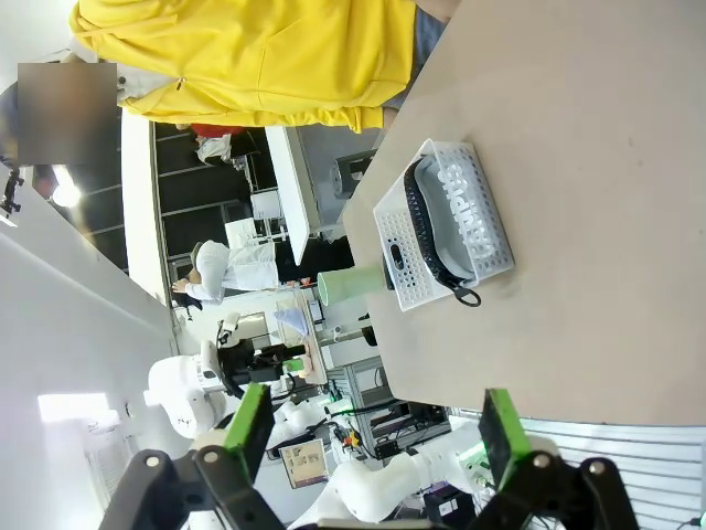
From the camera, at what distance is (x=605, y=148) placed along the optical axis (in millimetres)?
326

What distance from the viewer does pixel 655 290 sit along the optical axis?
30.1 centimetres

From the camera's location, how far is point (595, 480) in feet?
0.260

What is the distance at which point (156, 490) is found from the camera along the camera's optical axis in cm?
8.5

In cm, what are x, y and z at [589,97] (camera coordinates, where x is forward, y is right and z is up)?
(32.6, 24.4, 18.1)

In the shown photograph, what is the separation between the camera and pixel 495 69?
44.3 centimetres

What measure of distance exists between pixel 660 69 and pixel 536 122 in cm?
18.5

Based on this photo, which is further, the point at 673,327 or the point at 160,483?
the point at 673,327

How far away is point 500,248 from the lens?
0.489 meters

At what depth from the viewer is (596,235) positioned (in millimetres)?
369

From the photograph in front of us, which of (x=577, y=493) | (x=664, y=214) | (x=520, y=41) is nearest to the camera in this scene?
(x=577, y=493)

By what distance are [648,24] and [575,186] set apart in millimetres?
200

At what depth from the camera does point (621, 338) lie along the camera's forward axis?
0.353 m

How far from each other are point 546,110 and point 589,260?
17.5cm

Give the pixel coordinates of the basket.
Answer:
[395,251]

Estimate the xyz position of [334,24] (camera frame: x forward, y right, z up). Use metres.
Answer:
(0.591, -0.021, 0.428)

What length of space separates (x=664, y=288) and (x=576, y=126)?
7.46 inches
